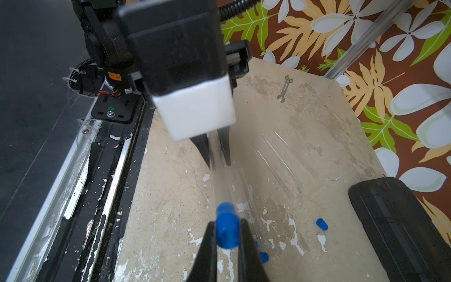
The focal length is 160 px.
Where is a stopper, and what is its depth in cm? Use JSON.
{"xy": [226, 232], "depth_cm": 8.4}
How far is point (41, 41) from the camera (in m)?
0.357
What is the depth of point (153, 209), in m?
0.274
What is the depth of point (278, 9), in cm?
52.4
